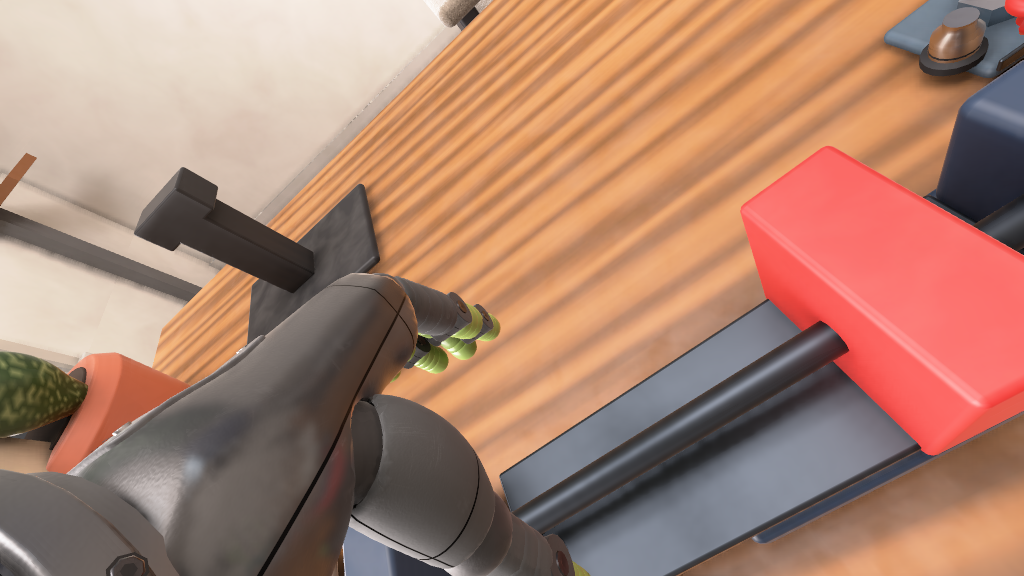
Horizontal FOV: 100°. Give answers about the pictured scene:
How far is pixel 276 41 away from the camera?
93.82 inches

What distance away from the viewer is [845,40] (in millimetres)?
390

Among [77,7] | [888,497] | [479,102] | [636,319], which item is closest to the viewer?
[888,497]

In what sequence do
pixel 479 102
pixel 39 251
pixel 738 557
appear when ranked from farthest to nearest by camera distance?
pixel 39 251, pixel 479 102, pixel 738 557

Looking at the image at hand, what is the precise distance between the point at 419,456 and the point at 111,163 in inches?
135.22

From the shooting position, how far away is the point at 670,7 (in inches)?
21.35

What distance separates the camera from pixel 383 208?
729 mm

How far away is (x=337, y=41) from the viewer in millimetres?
2479

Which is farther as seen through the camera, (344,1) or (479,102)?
(344,1)

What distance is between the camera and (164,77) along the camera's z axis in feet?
7.63

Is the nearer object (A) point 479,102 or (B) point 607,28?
(B) point 607,28

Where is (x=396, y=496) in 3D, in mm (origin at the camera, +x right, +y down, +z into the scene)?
(-24, 44, 90)

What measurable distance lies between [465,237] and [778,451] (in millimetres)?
420

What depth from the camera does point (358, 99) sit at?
2.73 metres

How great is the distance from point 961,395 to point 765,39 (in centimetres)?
42.5

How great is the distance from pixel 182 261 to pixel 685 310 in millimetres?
3561

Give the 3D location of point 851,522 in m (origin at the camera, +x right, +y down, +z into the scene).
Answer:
(0.200, 0.138, 0.255)

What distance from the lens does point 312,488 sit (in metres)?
0.07

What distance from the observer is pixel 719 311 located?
34.9cm

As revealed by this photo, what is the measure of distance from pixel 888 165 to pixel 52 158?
357.7 cm

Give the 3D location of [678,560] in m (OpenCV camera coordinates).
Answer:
(0.099, 0.162, 0.256)

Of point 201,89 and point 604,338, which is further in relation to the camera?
point 201,89

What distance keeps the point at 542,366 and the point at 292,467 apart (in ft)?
1.17
